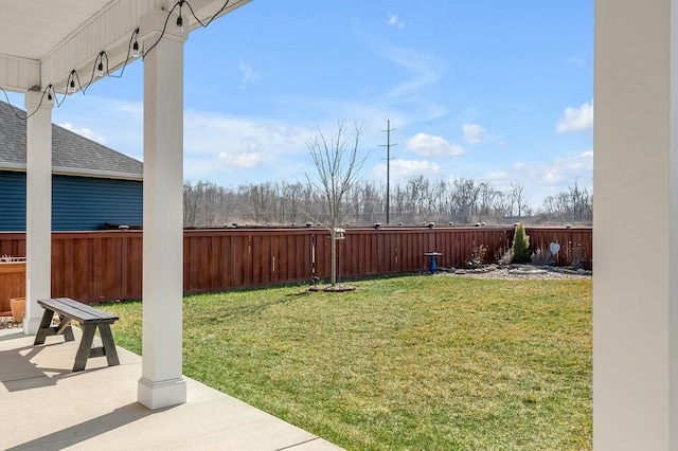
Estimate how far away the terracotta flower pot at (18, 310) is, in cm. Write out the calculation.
Endpoints: (17, 298), (17, 323)
Actual span ≈ 31.1 cm
Apparent span = 323 - 298 = 25 px
Focal length ≈ 510 px
Depth = focal length × actual span / apparent span = 510 × 31.1 / 25 = 634.4 cm
